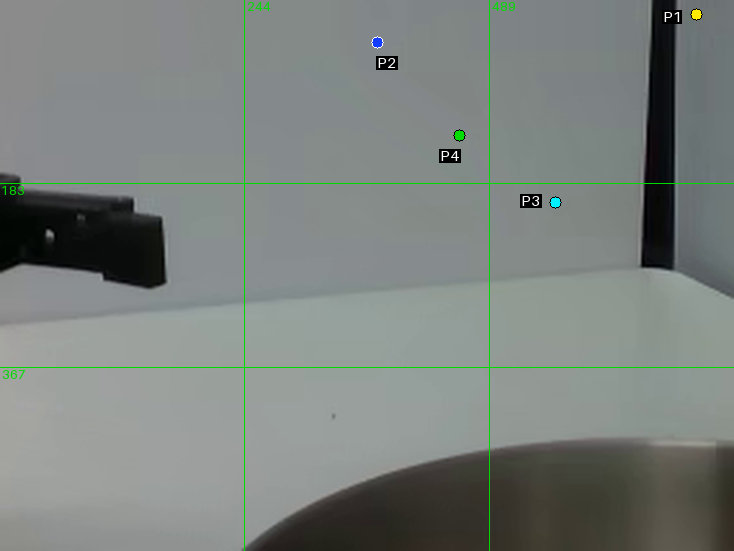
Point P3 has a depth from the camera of 97.1 centimetres.
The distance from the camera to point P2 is 90.5 centimetres.
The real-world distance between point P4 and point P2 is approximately 7.9 centimetres.
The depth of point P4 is 93.9 centimetres.
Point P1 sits 96.0 centimetres from the camera.
